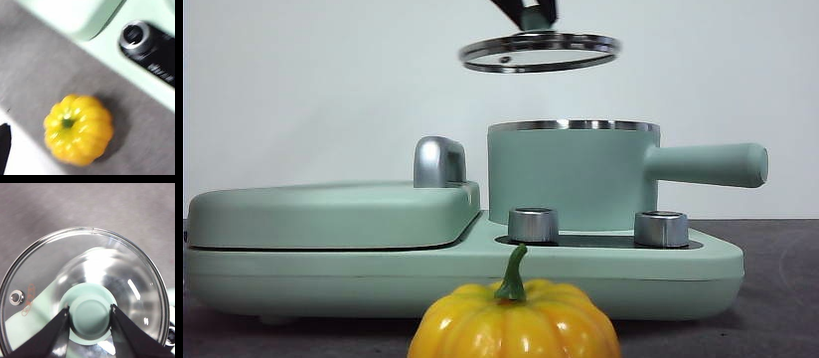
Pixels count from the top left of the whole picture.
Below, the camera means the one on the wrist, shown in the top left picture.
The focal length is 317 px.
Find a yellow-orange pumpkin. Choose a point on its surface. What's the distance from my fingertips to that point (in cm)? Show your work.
Where the fingertips would meet: pixel (114, 132), depth ≈ 12.3 cm
Yellow-orange pumpkin: pixel (78, 128), depth ≈ 35.7 cm
Ahead = object depth − fingertip depth = 35.7 − 12.3 = 23.4 cm
Right of the fingertips ≈ -3.8 cm
Down from the fingertips ≈ 5.2 cm
Distance = √(ahead² + right² + down²) = √(23.4² + (-3.8)² + 5.2²) = 24.3 cm
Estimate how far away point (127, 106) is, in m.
0.402
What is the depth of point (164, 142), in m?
0.369
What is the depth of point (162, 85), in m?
0.335
